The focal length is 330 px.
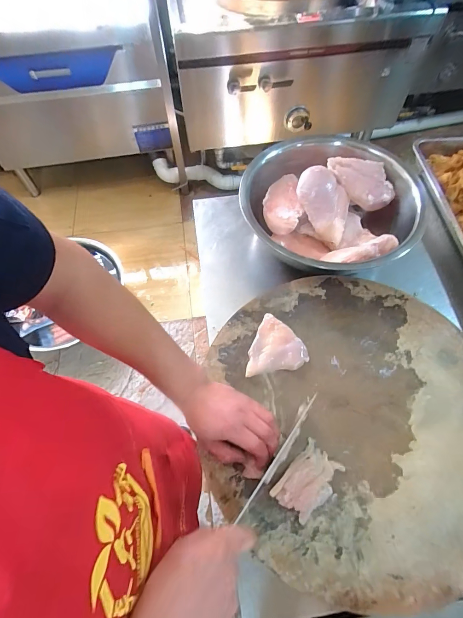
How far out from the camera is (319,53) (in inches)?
46.99

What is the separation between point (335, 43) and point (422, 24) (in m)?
0.296

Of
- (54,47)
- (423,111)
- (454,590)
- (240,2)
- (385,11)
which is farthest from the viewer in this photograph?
(423,111)

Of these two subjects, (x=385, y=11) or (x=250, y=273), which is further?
(x=385, y=11)

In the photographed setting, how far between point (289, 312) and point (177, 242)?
4.638 feet

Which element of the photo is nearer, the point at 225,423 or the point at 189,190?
the point at 225,423

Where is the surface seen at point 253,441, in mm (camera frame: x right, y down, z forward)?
(29, 171, 422)

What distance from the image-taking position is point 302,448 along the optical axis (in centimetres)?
46.2

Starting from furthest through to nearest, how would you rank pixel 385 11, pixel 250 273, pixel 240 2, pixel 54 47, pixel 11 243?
pixel 54 47 → pixel 240 2 → pixel 385 11 → pixel 250 273 → pixel 11 243

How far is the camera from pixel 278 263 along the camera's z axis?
69.4cm

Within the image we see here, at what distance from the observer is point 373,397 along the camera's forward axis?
497mm

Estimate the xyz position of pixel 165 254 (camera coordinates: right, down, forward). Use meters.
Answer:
(-0.349, -0.289, 1.723)

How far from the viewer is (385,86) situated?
4.368 ft

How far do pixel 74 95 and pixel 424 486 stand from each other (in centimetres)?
192.0

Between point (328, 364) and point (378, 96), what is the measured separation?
136.5cm

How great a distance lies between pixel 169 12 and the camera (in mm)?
1677

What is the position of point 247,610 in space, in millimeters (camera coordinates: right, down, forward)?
(21, 407, 440)

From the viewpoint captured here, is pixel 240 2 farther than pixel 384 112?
No

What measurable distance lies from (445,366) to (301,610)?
0.406m

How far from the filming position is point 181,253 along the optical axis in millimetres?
1737

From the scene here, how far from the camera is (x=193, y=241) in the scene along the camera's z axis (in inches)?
68.61

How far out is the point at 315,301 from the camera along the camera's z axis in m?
0.576

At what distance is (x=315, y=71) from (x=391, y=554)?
149.8cm
